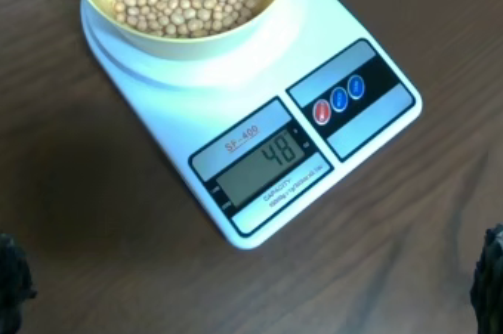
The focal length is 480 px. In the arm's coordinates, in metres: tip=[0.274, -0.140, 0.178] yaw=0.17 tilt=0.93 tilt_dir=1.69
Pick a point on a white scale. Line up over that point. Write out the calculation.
White scale: at (267, 117)
Where the gripper would land: (228, 313)
Error right in the picture ≈ 0.019 m
Error up in the picture ≈ 0.106 m
Picture right, in the arm's axes = (cos(yaw), sin(yaw)) = (cos(0.17), sin(0.17)) = (0.986, 0.169)
Picture up, in the arm's axes = (-sin(yaw), cos(yaw)) = (-0.169, 0.986)
Move = error right × picture right + error up × picture up = 0.019 × (0.986, 0.169) + 0.106 × (-0.169, 0.986) = (0.001, 0.108) m
Goal = tip + move = (0.274, -0.140) + (0.001, 0.108) = (0.275, -0.032) m
Distance to move = √(0.001² + 0.108²) = 0.108 m
Lined up before the move (within 0.02 m)? 0.108 ≥ 0.02, so no
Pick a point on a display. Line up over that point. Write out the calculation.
Display: at (269, 161)
Where the gripper would land: (228, 313)
Error right in the picture ≈ 0.021 m
Error up in the picture ≈ 0.080 m
Picture right, in the arm's axes = (cos(yaw), sin(yaw)) = (cos(0.17), sin(0.17)) = (0.986, 0.169)
Picture up, in the arm's axes = (-sin(yaw), cos(yaw)) = (-0.169, 0.986)
Move = error right × picture right + error up × picture up = 0.021 × (0.986, 0.169) + 0.080 × (-0.169, 0.986) = (0.007, 0.082) m
Goal = tip + move = (0.274, -0.140) + (0.007, 0.082) = (0.281, -0.058) m
Distance to move = √(0.007² + 0.082²) = 0.082 m
Lined up before the move (within 0.02 m)? 0.082 ≥ 0.02, so no
